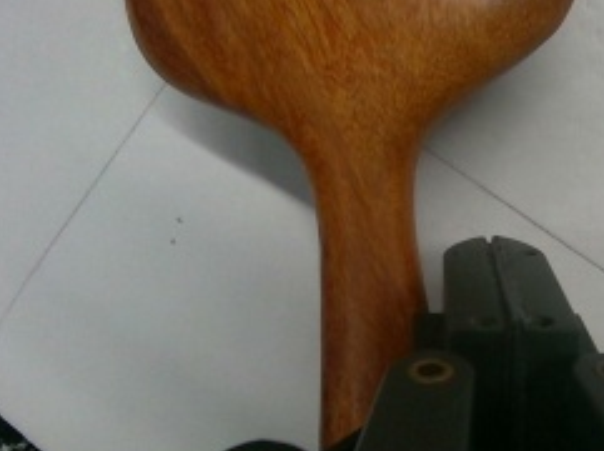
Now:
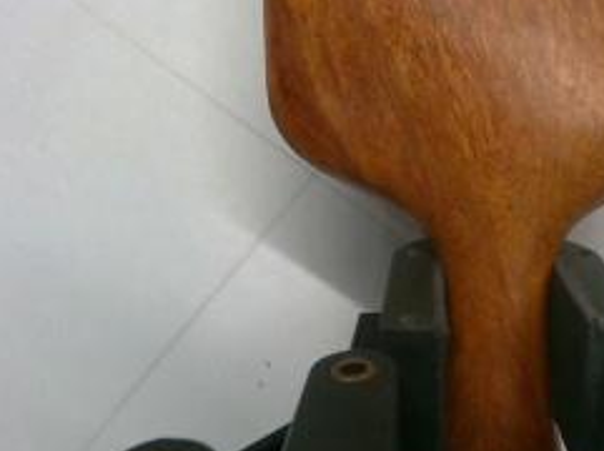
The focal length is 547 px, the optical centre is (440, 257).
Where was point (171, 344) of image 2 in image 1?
[80, 204]
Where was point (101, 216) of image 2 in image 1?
out of view
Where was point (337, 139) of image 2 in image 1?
moved
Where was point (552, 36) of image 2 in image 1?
out of view
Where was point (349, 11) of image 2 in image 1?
out of view
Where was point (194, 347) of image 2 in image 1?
[103, 206]
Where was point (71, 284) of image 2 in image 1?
out of view
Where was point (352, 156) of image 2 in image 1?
moved
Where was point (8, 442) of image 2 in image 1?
out of view
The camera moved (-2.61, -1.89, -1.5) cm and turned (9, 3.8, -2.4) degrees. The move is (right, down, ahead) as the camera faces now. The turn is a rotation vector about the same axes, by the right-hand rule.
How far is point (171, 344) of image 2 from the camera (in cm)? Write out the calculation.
In image 1: (80, 204)
Lens distortion: small
Without the rotation = (80, 204) rotated by (-9, -3.8, 2.4) degrees = (28, 273)
Shift in x = 28 - 171 = -143 px
Pixels from centre = 28 - 440 = -412 px
Depth = (focal length * move right - pixels from centre * move ahead) / shift = (547 * (-2.61) - (-412) * (-1.5)) / (-143) = (-1427.67 - 618) / (-143) = -2045.67 / (-143) = 14.3 cm
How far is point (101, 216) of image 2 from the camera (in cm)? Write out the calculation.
In image 1: out of view, so can't triangulate
Depth ~ 14.9 cm
